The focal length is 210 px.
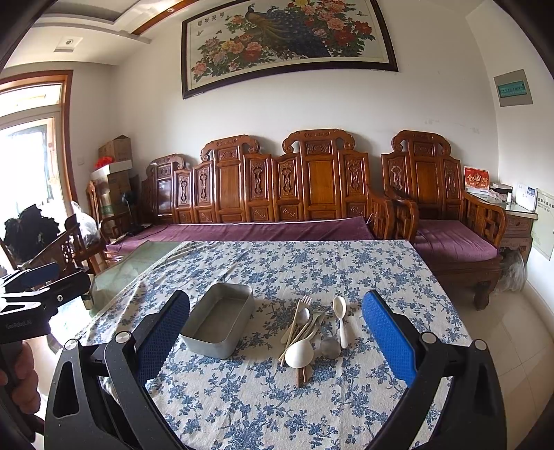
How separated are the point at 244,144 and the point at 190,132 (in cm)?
55.8

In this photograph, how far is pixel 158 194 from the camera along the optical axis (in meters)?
1.845

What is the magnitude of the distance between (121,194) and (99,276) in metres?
1.358

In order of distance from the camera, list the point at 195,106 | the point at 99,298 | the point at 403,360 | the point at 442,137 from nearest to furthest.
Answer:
the point at 403,360 → the point at 99,298 → the point at 442,137 → the point at 195,106

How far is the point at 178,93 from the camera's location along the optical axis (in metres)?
1.531

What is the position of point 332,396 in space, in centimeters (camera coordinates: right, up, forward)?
(9.7, -28.0, 28.0)

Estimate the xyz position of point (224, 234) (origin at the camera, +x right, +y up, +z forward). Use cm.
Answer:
(-34.2, -0.8, 139.1)

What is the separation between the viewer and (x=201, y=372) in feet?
1.140

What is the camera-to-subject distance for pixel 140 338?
0.069 metres

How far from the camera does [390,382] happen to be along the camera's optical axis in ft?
0.901

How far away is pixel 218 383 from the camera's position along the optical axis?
32.3cm

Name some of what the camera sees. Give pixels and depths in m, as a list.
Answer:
- empty tin [218, 325]: 0.479 m
- bench [254, 232]: 1.376 m
- utensils [306, 332]: 0.434 m

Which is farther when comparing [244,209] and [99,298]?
[244,209]

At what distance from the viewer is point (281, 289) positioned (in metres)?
0.603

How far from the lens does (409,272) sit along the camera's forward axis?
58.3 cm

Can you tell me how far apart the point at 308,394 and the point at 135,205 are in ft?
7.053

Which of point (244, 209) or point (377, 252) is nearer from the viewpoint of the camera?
point (377, 252)

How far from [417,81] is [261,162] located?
145.0 centimetres
